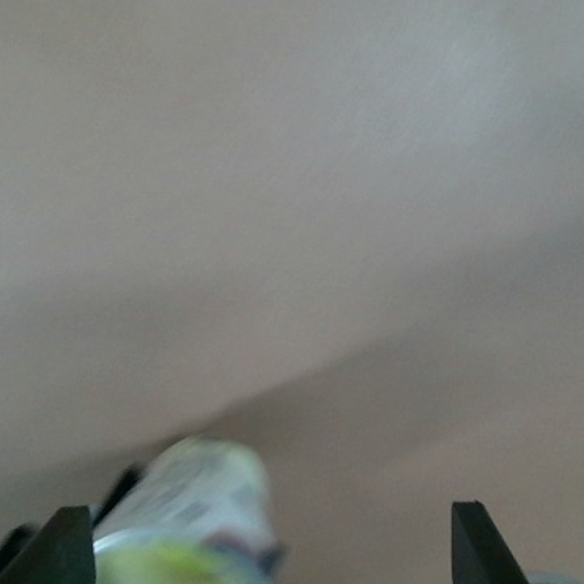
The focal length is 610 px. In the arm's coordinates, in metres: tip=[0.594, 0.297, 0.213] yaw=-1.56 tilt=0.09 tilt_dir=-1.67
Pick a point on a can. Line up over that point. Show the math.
Can: pixel (184, 564)
Going straight down, the gripper lands at: (263, 347)
Offset right in the image ~ -0.034 m
Offset up in the image ~ -0.056 m
Image right, in the arm's axes = (cos(yaw), sin(yaw)) = (cos(-1.56), sin(-1.56)) = (0.011, -1.000)
Image up, in the arm's axes = (-sin(yaw), cos(yaw)) = (1.000, 0.011)
Move = offset right * image right + offset up * image up = -0.034 * (0.011, -1.000) + (-0.056) * (1.000, 0.011) = (-0.056, 0.033) m
Target = tip + move = (0.594, 0.297) + (-0.056, 0.033) = (0.538, 0.330) m
Length of the move = sqrt((-0.056)**2 + 0.033**2) = 0.065 m
Lined up before moving (within 0.02 m)? 0.065 >= 0.02, so no
